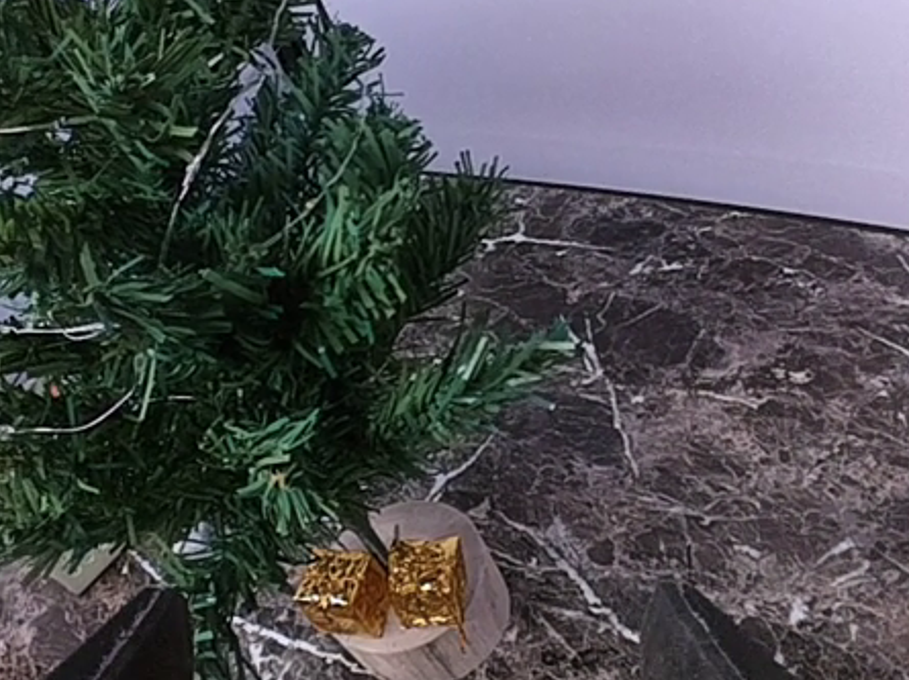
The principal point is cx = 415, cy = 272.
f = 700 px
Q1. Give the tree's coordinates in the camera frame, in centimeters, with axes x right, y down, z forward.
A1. (-5.5, -1.6, 16.8)

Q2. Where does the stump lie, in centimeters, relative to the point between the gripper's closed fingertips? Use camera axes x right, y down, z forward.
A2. (-0.1, 13.4, 21.0)

